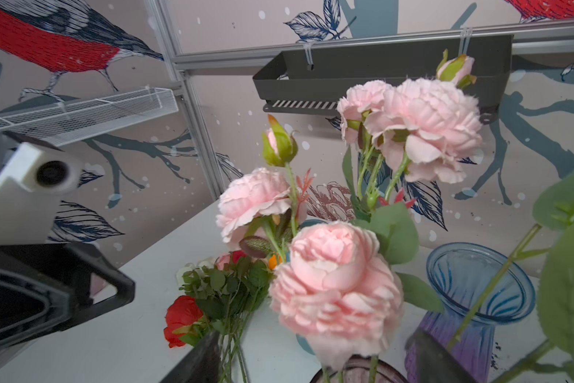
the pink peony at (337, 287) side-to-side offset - right: 0.01 metres
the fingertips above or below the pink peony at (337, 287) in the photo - below
